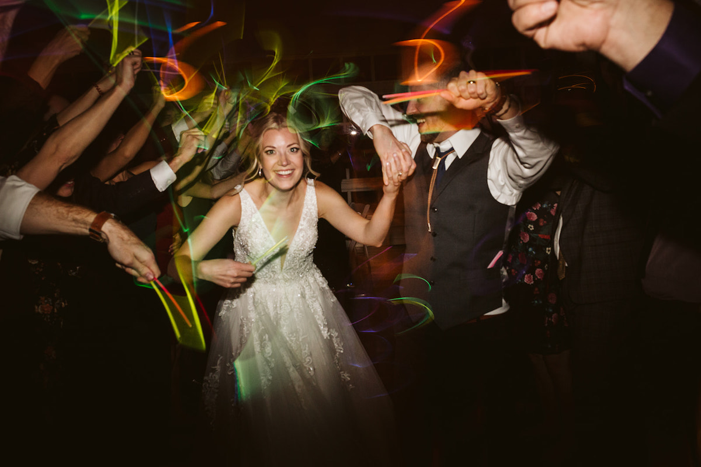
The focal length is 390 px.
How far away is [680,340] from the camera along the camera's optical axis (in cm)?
216

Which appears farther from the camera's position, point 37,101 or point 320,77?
point 320,77

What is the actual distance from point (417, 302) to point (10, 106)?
7.92 feet

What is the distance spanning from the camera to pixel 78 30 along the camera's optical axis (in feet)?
8.12

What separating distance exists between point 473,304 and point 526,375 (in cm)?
196

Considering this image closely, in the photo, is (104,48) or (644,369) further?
(104,48)

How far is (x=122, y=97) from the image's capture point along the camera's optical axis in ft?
6.73

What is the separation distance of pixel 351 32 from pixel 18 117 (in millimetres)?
5878

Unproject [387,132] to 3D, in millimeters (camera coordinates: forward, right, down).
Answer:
(2162, 205, -566)

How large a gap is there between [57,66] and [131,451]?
8.36 feet

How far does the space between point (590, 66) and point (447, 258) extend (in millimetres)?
1135

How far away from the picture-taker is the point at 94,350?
2.45 m

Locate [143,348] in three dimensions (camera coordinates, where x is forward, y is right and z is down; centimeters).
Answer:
(267, -143, 80)

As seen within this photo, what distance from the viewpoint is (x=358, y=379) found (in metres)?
2.49

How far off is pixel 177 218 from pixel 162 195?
23 centimetres

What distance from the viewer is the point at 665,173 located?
6.04ft

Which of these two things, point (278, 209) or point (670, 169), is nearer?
point (670, 169)

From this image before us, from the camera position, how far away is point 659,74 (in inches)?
33.5

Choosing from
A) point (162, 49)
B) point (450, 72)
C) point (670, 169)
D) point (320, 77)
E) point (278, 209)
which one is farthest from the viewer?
point (320, 77)

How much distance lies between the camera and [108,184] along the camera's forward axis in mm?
2594

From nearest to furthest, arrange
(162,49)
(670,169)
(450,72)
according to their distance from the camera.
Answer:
(670,169)
(450,72)
(162,49)

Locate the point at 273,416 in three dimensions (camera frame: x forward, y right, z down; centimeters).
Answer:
(227, -46, 108)

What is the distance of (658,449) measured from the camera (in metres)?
2.66
